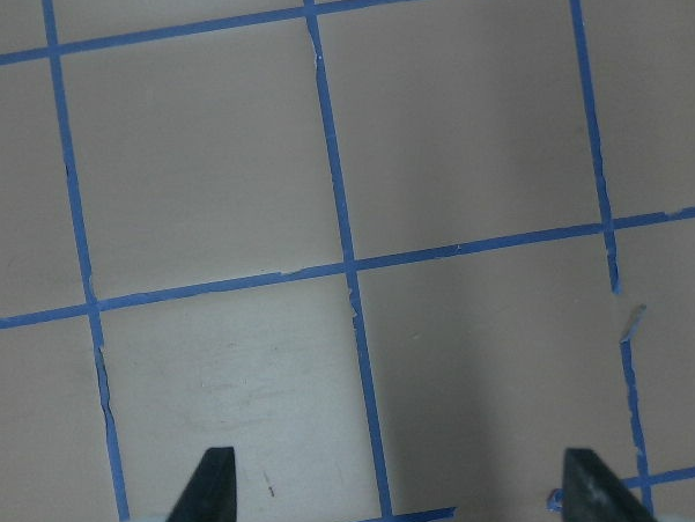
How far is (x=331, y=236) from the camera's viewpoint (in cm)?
49.9

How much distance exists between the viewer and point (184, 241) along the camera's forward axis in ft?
1.64

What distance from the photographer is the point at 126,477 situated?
1.636ft

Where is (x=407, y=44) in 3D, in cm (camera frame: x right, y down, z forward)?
(5.6, -20.2, 50.0)

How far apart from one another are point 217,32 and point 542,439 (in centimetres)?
48.5

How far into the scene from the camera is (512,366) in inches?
19.53

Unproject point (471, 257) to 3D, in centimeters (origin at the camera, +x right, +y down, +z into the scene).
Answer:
(11.5, -0.3, 49.7)

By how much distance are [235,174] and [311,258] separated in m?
0.11

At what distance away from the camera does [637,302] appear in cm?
49.6

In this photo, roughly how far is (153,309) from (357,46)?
0.31 m

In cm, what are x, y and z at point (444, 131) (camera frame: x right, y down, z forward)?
(9.1, -12.1, 49.9)

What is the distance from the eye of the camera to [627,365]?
1.625 feet

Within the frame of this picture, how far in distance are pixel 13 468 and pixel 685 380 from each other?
634 mm

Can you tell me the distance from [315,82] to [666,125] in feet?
1.09

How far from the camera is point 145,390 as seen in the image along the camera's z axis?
19.65 inches

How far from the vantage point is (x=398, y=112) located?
1.638 feet

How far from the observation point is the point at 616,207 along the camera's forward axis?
1.629ft

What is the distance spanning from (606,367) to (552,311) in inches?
2.87
